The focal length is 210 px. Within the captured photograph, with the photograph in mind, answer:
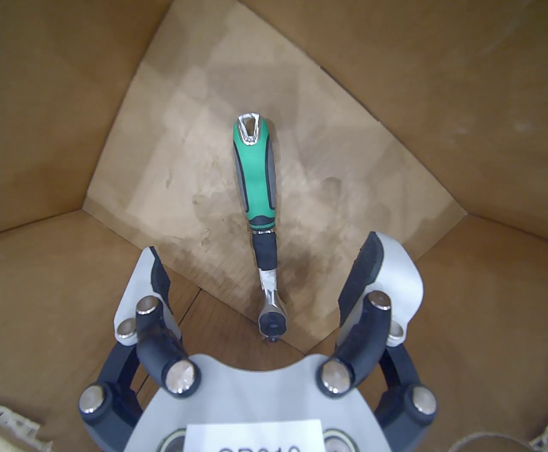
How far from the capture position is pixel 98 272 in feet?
0.512

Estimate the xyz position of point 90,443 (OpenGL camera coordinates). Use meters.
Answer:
(-0.091, -0.109, -0.088)

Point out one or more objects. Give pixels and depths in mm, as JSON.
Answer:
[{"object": "ratchet wrench", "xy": [255, 170], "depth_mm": 156}, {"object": "box walls", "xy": [63, 106], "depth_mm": 113}]

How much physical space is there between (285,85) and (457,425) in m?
0.237

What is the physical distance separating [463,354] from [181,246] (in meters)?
0.229

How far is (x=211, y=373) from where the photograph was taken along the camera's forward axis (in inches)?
2.34

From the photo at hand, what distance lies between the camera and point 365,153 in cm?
17.4

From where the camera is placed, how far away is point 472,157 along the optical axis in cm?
11.8

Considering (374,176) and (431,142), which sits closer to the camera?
(431,142)

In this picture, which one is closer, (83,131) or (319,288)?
(83,131)

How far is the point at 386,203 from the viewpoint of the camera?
188 mm

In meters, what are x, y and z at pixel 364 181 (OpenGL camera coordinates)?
(0.077, 0.037, -0.182)

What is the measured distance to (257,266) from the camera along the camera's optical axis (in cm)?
20.8

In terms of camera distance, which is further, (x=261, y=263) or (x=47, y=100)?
(x=261, y=263)

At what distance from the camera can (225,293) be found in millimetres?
217

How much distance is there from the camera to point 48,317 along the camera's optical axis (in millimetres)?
114

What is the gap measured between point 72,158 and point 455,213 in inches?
12.67

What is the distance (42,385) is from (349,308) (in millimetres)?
158
